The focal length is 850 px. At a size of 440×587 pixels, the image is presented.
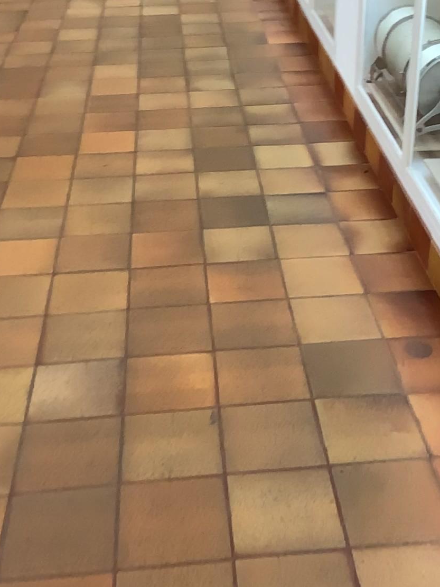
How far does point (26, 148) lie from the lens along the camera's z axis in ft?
12.3

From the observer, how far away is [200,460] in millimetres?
2097

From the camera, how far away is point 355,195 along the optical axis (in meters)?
3.28

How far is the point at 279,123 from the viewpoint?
390cm

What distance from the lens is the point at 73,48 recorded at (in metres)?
4.93

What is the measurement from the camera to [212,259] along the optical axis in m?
2.90

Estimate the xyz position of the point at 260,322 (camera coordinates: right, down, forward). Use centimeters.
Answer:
(12, 9, 257)

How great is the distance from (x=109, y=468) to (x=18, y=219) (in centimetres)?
139

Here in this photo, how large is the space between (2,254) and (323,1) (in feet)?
8.65

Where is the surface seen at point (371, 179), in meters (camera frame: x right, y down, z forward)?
(0.61, -0.46, 3.40)

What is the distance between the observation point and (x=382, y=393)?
7.45 feet

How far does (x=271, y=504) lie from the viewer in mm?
1964

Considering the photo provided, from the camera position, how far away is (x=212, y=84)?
4370 mm

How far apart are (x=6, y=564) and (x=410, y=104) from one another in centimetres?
218

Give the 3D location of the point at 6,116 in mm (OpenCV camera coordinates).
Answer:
(-1022, -850, 4083)

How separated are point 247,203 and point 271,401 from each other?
1.16 meters

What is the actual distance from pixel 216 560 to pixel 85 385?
2.32 ft
